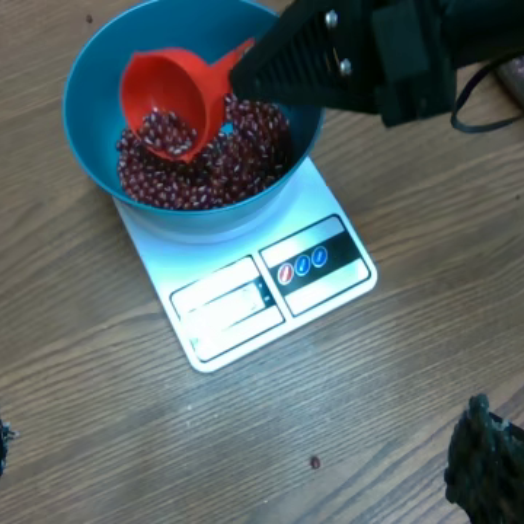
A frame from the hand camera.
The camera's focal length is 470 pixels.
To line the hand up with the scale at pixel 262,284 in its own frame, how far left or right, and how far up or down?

2.0 cm right, then 9.4 cm down.

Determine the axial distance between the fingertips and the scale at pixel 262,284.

About 23.4 cm.

